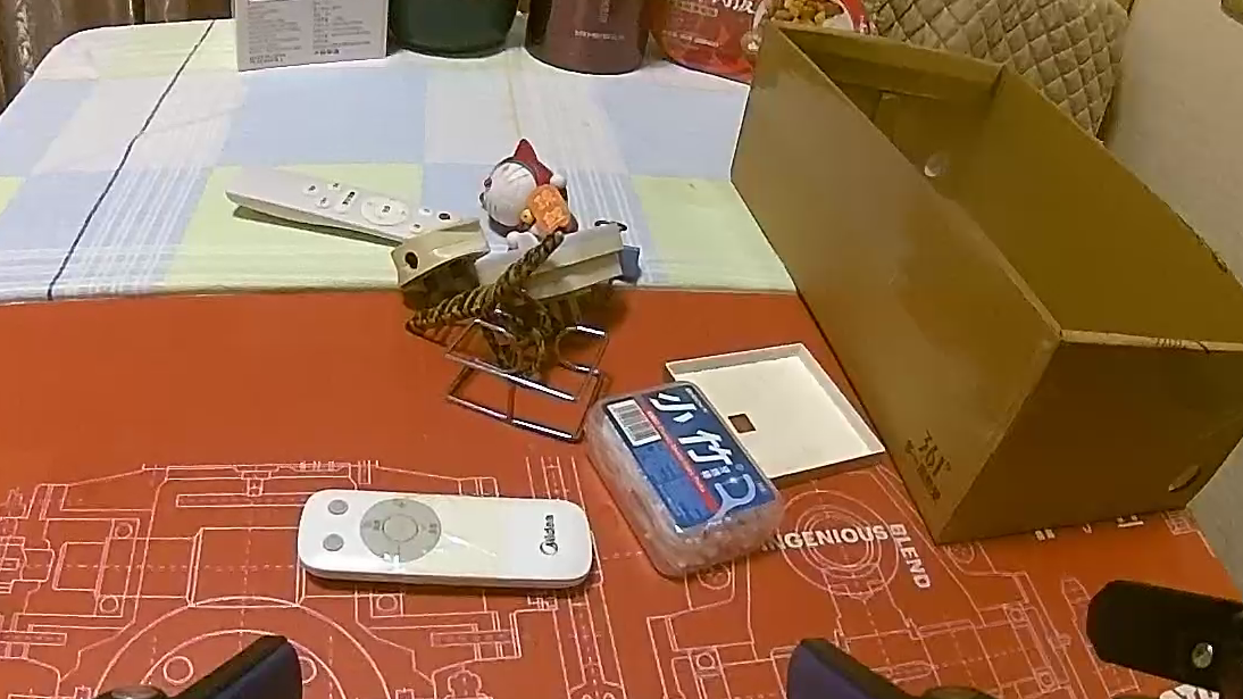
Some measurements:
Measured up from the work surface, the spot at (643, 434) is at 2.9 centimetres.
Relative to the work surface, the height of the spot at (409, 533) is 1.6 centimetres.
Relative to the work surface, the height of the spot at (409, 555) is 1.5 centimetres.
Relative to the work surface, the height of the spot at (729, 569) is 0.0 centimetres.
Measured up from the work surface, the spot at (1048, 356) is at 12.1 centimetres.
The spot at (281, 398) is 0.0 centimetres above the work surface.
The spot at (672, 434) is 3.0 centimetres above the work surface.
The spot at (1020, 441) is 7.2 centimetres above the work surface.
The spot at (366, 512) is 1.6 centimetres above the work surface.
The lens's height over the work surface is 28.8 centimetres.
